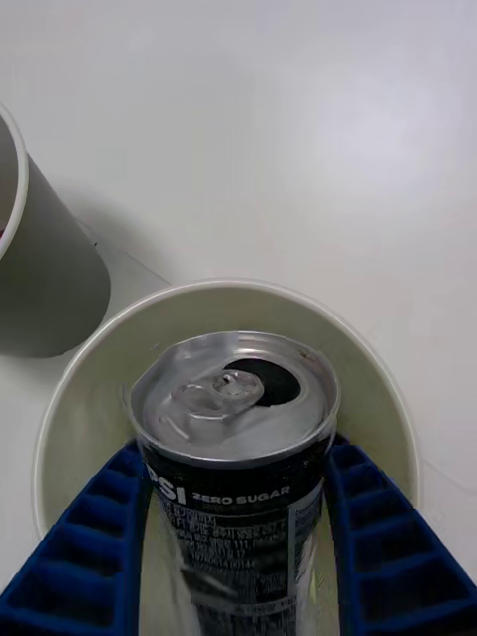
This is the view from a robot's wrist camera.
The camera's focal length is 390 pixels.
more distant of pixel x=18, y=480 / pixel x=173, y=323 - Pixel x=18, y=480.
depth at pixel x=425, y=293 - 0.45 m.
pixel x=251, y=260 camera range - 0.48 m.
